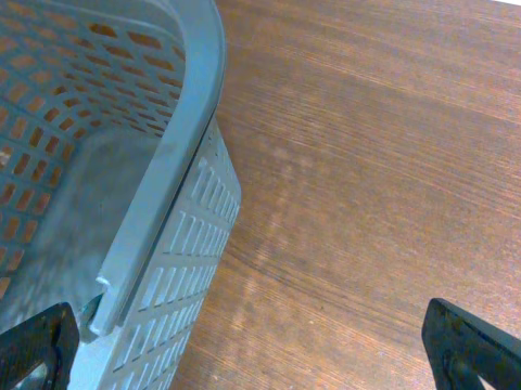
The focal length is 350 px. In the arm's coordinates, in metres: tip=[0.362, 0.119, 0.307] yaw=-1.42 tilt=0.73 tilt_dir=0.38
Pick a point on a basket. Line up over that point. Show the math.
Basket: at (72, 190)
Going straight down, the gripper lands at: (306, 294)
Error right in the image ≈ -0.286 m
Error up in the image ≈ 0.123 m
Image right, in the arm's axes = (cos(yaw), sin(yaw)) = (cos(-1.42), sin(-1.42)) = (0.150, -0.989)
Image up, in the arm's axes = (-sin(yaw), cos(yaw)) = (0.989, 0.150)
Move = error right × image right + error up × image up = -0.286 × (0.150, -0.989) + 0.123 × (0.989, 0.150) = (0.079, 0.301) m
New position = tip + move = (0.362, 0.119) + (0.079, 0.301) = (0.441, 0.420) m
Length of the move = √(0.079² + 0.301²) = 0.311 m
Lined up before the move (within 0.02 m)? 0.311 ≥ 0.02, so no
